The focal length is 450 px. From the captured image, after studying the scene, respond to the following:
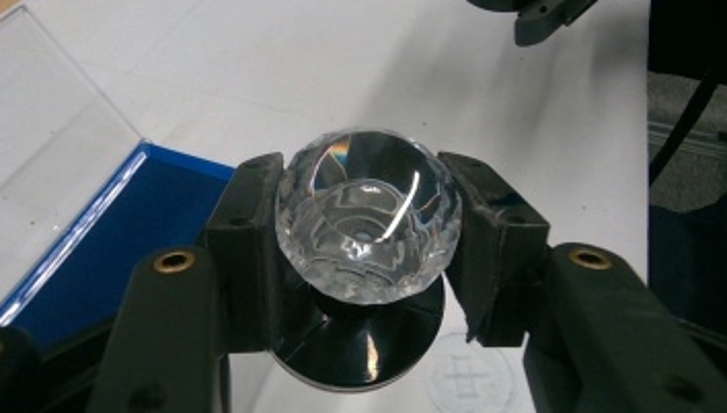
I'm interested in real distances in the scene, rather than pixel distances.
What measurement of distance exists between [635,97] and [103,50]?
379mm

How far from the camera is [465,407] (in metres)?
0.186

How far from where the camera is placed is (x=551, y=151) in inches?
10.78

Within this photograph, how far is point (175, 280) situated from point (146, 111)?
258 mm

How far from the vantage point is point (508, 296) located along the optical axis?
0.082 metres

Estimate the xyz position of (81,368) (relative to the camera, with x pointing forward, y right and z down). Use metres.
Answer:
(0.065, -0.044, 0.025)

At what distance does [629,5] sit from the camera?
36.8 cm

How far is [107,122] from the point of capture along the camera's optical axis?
283 millimetres

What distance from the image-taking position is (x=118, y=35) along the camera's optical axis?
339 millimetres

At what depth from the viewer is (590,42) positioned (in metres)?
0.339

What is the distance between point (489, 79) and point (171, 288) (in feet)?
0.945

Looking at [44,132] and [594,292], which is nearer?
[594,292]

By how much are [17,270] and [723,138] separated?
1490mm

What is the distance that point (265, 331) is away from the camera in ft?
0.274

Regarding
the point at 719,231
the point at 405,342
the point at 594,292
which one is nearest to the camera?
the point at 594,292

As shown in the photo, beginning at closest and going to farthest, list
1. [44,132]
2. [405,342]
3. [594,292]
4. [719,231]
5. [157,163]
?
[594,292] < [405,342] < [157,163] < [44,132] < [719,231]

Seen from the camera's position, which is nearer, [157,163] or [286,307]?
[286,307]

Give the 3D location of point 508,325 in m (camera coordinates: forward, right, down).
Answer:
(0.085, 0.027, 0.022)

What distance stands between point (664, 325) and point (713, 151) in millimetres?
1401

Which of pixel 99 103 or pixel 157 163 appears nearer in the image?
pixel 157 163

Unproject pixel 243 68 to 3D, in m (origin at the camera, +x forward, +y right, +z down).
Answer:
(0.317, -0.086, -0.098)

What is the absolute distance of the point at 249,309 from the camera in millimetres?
81

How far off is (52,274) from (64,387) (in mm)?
172
